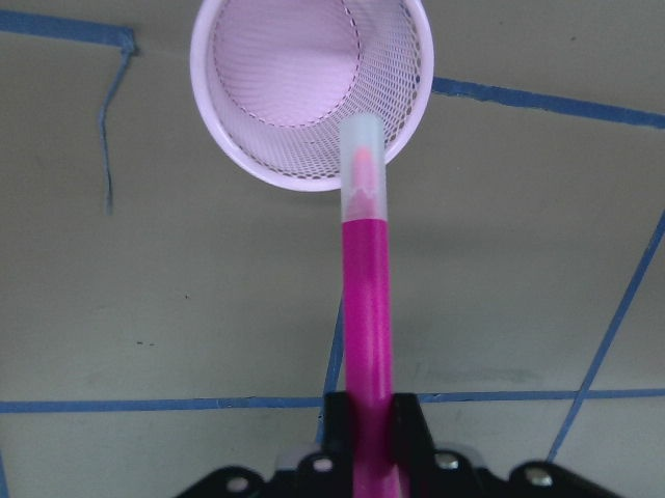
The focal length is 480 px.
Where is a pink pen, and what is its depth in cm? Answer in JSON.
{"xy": [368, 350], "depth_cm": 14.8}
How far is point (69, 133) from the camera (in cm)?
26.0
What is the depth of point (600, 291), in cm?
38.7
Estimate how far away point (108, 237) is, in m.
0.289
